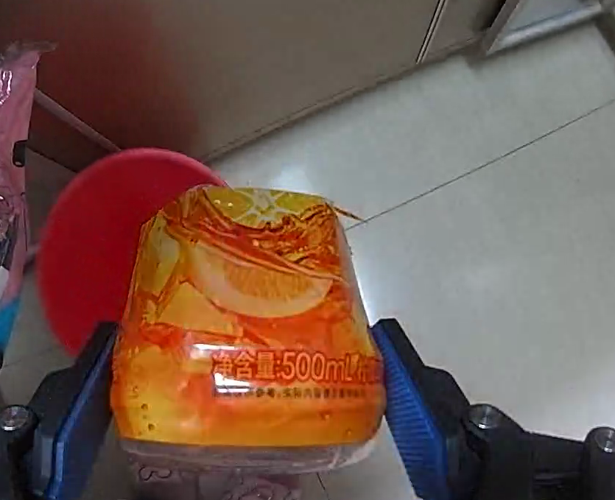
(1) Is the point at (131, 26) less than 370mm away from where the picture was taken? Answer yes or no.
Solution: Yes
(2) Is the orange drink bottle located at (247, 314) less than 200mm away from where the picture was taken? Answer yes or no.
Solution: Yes
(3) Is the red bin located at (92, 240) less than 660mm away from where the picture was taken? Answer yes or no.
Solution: Yes
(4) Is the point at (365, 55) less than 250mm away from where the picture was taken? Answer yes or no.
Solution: No
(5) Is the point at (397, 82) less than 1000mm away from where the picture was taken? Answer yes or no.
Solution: Yes
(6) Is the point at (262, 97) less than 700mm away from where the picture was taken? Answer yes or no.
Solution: Yes
